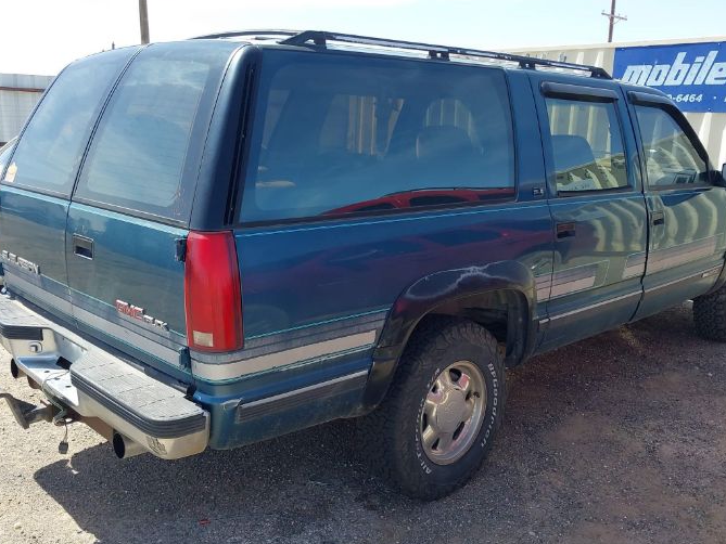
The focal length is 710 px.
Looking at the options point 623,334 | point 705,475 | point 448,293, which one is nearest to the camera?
point 448,293

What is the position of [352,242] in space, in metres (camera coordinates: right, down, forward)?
(-0.04, -0.11, 2.70)

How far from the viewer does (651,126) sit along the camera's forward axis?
452 cm

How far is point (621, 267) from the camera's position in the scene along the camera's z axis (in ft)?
13.5

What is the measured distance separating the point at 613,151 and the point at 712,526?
2076mm

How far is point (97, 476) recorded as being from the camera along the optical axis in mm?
3455

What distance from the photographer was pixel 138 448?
8.69ft

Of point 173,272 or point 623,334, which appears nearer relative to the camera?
point 173,272

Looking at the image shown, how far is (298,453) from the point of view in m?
3.74

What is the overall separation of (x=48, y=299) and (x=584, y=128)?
2.94 meters

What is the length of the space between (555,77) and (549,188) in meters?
0.63

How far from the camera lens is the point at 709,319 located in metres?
5.60

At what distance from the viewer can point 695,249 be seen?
4818 millimetres

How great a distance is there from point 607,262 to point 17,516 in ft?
10.6

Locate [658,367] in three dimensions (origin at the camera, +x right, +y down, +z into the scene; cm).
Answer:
(214, 70, 517)

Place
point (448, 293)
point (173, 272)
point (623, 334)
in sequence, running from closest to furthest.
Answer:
point (173, 272) < point (448, 293) < point (623, 334)

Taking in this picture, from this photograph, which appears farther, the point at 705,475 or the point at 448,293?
the point at 705,475

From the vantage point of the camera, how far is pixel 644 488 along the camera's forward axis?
3.50m

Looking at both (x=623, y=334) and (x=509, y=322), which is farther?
(x=623, y=334)

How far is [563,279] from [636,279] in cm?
84

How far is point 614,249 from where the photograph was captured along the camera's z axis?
4025mm

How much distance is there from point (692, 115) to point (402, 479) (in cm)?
785

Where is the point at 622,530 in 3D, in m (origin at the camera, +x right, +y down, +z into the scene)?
(1.14, 1.14, 3.14)
